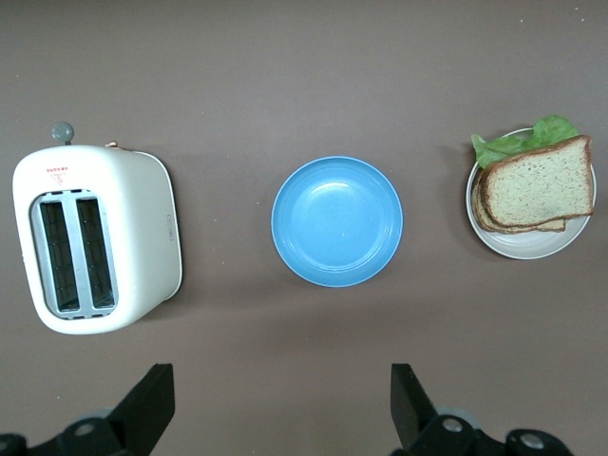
Prompt: Report the distance the toaster located at column 96, row 238 lies ahead of the fingertips along the gripper's heading.
Response: About 28.5 centimetres.

Prompt: Estimate the left/right move needed to align the gripper with the toaster located at column 96, row 238.
Response: 24.7 centimetres to the left.

